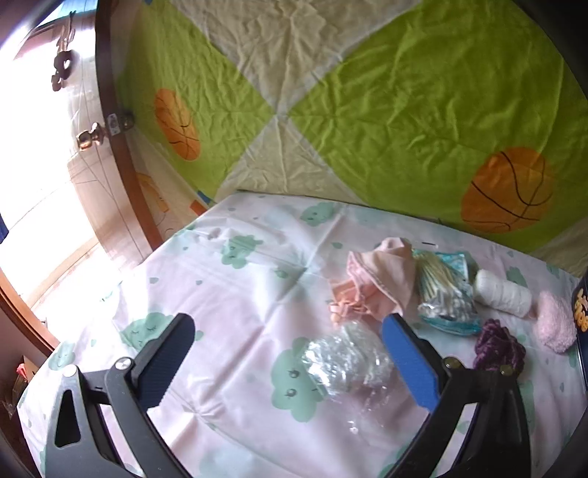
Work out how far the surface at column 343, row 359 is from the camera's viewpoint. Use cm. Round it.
roughly 14 cm
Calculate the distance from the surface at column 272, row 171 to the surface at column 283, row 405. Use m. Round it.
roughly 0.31 m
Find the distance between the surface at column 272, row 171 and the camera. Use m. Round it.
roughly 0.34 m
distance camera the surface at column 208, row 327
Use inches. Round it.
roughly 7 in
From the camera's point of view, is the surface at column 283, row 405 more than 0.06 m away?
yes
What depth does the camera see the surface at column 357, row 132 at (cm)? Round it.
roughly 23 cm
